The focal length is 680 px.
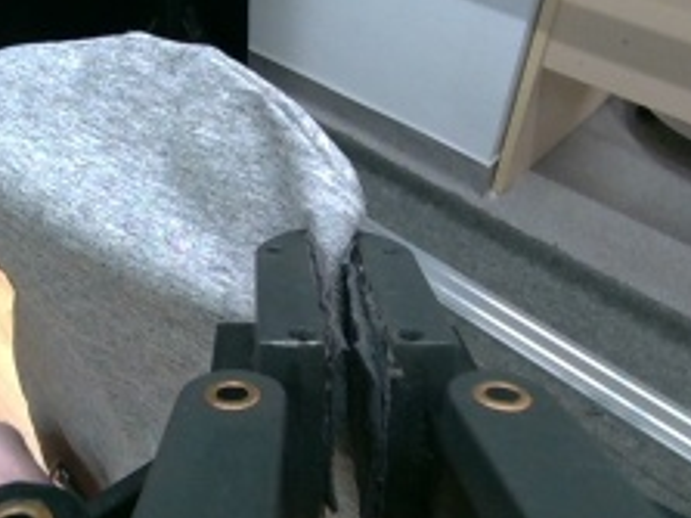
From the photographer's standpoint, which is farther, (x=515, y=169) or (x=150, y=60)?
(x=515, y=169)

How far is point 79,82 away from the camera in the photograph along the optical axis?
5.73 inches

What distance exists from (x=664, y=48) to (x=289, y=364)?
1.279m

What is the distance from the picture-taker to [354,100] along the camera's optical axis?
164.2 centimetres

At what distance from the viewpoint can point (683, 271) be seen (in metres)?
1.402

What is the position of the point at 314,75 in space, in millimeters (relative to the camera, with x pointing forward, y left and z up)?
(1687, 81, 460)

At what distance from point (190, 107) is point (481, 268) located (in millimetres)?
1271

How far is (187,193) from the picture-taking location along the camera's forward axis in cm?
12.9

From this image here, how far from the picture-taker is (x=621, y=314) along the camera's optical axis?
4.299 ft

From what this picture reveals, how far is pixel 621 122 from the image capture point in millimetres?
1769

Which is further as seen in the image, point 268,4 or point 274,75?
point 274,75

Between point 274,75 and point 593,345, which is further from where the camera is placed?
point 274,75

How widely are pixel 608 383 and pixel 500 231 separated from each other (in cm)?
39.2

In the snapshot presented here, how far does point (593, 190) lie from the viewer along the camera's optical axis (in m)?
1.566

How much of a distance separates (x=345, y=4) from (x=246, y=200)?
1.488 metres

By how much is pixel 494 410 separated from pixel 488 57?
1.376 meters

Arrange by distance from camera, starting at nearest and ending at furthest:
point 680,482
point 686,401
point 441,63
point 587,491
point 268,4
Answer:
point 587,491
point 680,482
point 686,401
point 441,63
point 268,4

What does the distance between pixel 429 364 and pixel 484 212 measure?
1.446 m

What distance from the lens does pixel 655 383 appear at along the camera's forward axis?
1203mm

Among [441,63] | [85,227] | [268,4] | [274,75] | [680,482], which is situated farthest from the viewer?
[274,75]

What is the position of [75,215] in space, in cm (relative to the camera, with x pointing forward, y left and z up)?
(12.9, 5.4, 0.9)

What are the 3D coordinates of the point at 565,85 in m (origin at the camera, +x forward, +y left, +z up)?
(1.514, -0.473, 0.378)

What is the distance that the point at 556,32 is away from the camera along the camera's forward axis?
4.188 feet
